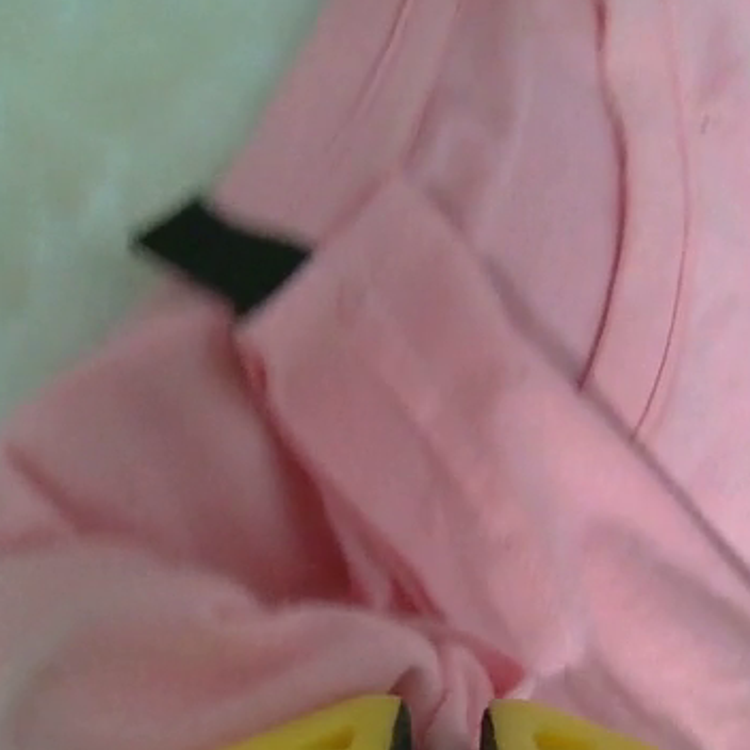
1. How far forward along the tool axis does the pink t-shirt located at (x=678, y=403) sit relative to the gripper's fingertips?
about 97 millimetres
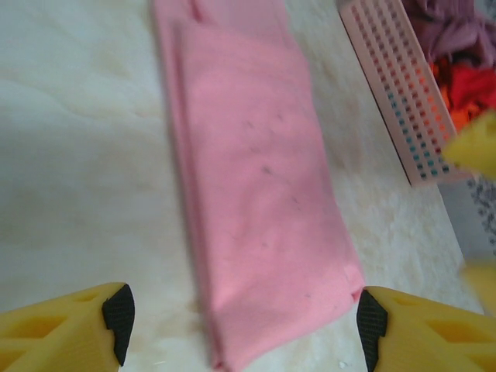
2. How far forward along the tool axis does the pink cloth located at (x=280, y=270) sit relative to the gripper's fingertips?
about 75 millimetres
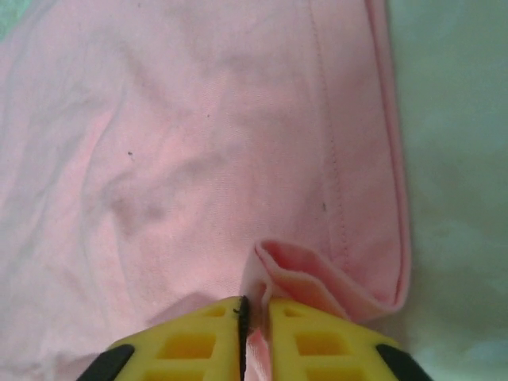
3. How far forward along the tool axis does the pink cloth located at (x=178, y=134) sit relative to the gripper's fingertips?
about 82 millimetres
